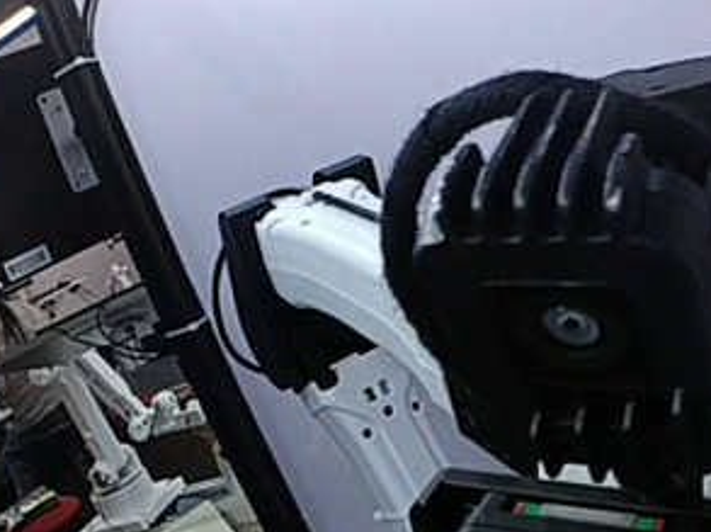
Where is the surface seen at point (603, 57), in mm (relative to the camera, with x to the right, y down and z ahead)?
(176, -155, 577)

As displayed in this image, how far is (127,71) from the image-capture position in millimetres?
699

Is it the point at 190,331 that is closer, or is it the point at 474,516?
the point at 474,516

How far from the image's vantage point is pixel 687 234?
0.085 meters

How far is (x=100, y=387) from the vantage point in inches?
49.78

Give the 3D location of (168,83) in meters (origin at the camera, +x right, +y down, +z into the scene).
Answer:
(-0.159, -0.156, 0.690)

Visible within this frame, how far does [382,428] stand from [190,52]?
37.3 centimetres

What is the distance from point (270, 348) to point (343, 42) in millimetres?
275

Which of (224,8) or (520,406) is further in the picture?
(224,8)

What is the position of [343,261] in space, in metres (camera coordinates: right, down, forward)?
(-0.006, -0.002, 0.387)

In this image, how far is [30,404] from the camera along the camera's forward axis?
3.294 metres

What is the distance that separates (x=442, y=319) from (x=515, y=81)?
0.033 metres

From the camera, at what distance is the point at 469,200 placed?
9.8 cm

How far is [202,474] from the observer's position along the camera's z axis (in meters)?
1.397

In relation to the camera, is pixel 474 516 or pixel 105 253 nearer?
pixel 474 516

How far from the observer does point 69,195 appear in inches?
33.13

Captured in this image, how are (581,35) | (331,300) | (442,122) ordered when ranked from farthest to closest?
(581,35)
(331,300)
(442,122)

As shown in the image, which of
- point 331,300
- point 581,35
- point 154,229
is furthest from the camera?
point 154,229

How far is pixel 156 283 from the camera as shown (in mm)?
725

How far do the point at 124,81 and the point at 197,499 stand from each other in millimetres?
788

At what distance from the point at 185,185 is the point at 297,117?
0.119 metres

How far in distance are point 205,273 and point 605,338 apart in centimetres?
64.8

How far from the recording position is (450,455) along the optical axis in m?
0.488
